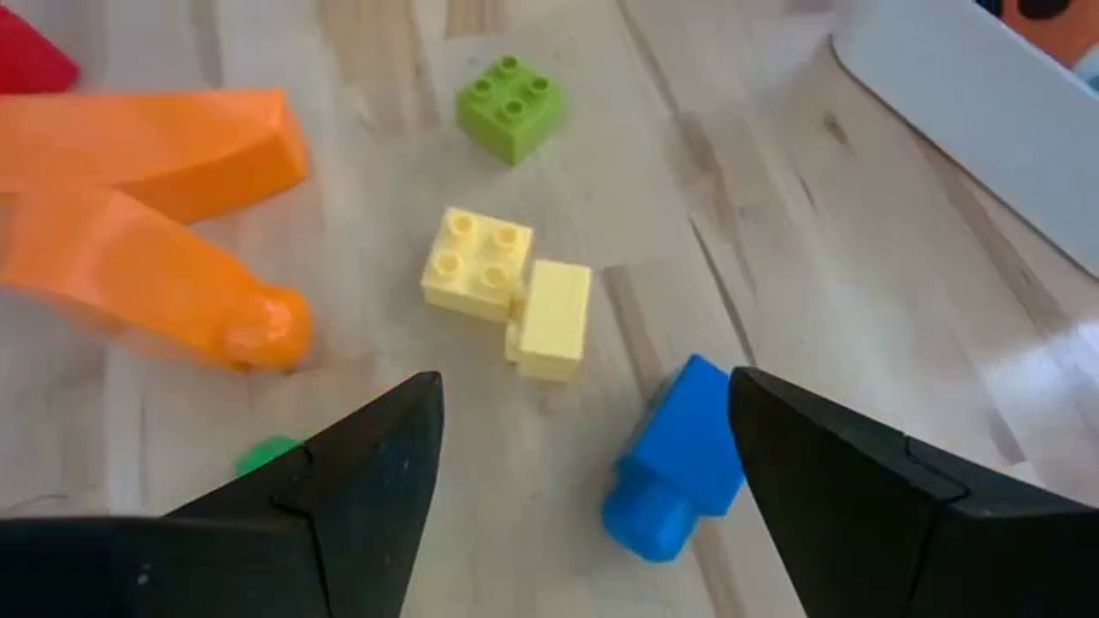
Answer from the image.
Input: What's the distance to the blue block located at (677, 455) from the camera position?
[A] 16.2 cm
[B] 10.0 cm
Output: A
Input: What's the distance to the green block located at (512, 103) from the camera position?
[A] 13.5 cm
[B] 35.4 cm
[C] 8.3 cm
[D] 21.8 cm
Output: D
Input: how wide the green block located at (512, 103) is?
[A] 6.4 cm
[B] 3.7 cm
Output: B
